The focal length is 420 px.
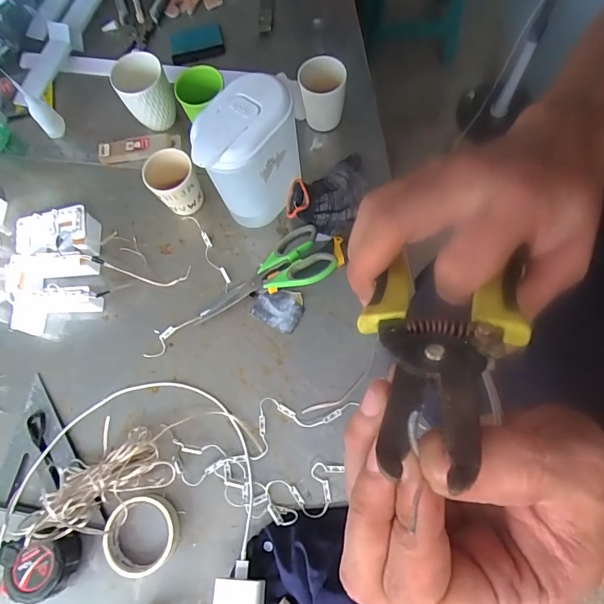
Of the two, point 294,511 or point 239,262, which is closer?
point 294,511

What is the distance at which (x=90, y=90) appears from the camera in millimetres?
805

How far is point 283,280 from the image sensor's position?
0.603m

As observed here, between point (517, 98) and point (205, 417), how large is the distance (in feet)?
4.606

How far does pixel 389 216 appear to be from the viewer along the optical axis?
18.8 centimetres

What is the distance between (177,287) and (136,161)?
0.249 m

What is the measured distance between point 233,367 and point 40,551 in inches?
12.67

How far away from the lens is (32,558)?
20.59 inches

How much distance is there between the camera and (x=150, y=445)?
0.562 metres

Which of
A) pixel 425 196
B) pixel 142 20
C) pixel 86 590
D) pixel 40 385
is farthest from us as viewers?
pixel 142 20

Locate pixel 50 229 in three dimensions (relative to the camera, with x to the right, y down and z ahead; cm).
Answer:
(-38.6, -11.2, 65.0)

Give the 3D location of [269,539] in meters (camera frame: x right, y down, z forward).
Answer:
(-0.040, 0.294, 0.523)

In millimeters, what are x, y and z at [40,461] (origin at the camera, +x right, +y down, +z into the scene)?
(-362, 221, 586)

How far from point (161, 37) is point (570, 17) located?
112.7cm

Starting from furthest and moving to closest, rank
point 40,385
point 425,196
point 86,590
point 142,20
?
point 142,20 → point 40,385 → point 86,590 → point 425,196

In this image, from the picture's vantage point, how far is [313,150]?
2.279ft

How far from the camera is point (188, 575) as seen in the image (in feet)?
1.762

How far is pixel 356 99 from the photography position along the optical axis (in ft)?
2.381

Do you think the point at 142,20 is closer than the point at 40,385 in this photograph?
No

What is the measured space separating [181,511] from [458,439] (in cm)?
52.9

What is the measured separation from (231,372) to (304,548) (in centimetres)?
24.2

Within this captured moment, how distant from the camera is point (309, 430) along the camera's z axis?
22.34 inches

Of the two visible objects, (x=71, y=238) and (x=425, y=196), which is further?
(x=71, y=238)
